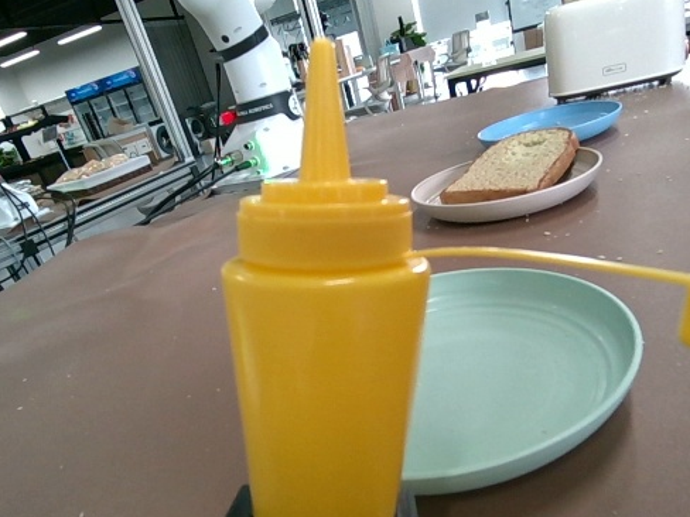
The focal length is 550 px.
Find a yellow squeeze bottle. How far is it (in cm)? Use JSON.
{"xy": [325, 284], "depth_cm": 9.1}
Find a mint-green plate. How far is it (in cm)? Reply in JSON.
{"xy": [533, 351], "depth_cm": 30.5}
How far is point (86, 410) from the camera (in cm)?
39.1
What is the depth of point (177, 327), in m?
0.492
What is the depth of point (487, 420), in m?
0.262
